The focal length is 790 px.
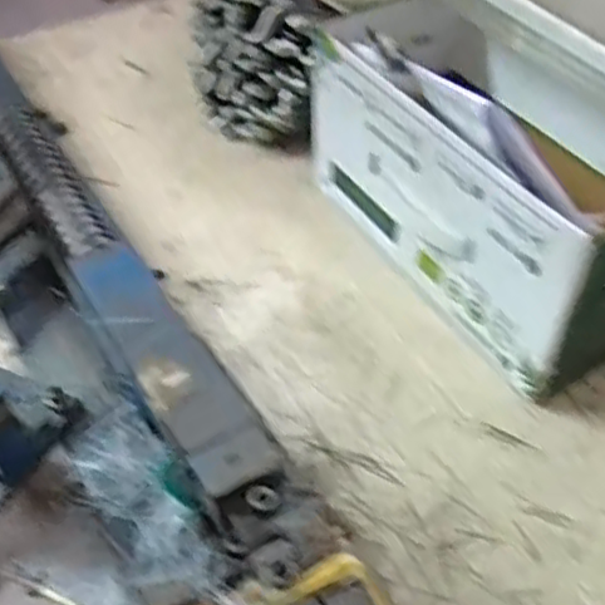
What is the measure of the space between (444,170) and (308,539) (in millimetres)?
285

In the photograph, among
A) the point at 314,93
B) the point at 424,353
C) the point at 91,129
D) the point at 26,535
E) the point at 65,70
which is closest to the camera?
the point at 26,535

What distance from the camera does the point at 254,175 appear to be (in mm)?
685

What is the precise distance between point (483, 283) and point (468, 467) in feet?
0.388

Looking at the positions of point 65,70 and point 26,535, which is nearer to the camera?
point 26,535

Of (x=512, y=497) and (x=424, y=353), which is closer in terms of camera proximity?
(x=512, y=497)

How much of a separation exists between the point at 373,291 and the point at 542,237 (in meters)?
0.169

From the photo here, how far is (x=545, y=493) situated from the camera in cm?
46.5

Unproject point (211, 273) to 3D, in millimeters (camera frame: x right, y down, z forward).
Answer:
(-68, -21, 595)

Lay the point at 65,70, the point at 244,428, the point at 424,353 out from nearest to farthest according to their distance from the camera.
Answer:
the point at 244,428, the point at 424,353, the point at 65,70

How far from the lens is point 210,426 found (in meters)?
0.313

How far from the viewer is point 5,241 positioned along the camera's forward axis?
0.523 m

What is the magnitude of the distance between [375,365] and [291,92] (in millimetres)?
250

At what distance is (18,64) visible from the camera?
787 millimetres

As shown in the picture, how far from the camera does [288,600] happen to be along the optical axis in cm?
26.2

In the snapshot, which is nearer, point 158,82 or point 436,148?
point 436,148

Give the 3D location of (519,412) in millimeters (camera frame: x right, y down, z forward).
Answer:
(140, 71, 505)

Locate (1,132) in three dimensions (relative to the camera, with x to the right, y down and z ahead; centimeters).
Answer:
(-17.1, -9.6, 46.3)

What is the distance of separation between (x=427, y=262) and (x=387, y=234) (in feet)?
0.147

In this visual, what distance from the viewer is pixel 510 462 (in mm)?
481

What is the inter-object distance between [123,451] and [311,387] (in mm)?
141

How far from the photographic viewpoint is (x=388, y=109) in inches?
20.54

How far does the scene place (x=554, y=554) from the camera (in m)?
0.438
